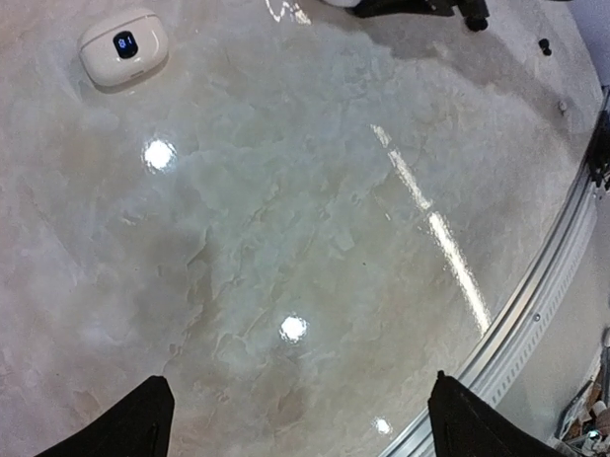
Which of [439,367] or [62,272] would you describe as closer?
[62,272]

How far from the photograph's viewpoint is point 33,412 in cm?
15.8

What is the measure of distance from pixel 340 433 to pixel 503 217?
27.3cm

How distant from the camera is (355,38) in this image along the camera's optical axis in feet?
0.78

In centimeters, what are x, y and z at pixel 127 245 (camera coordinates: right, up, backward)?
(-10.8, -1.0, -18.6)

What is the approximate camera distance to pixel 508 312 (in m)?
0.34

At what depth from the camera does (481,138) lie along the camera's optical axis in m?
0.30

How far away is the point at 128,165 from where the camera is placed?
183 millimetres

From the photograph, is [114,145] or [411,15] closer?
[114,145]

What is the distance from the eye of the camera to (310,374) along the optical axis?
24.0cm

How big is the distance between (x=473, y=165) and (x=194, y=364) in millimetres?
297

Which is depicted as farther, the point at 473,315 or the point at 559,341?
the point at 559,341

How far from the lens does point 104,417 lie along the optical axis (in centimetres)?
6.5

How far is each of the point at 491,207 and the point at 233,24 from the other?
291mm

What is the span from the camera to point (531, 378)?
0.39 metres

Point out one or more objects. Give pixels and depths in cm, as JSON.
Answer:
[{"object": "dark display", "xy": [123, 48], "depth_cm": 15.5}]

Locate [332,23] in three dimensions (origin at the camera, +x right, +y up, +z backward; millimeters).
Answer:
(22, 161, -230)

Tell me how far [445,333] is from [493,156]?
18.7 centimetres
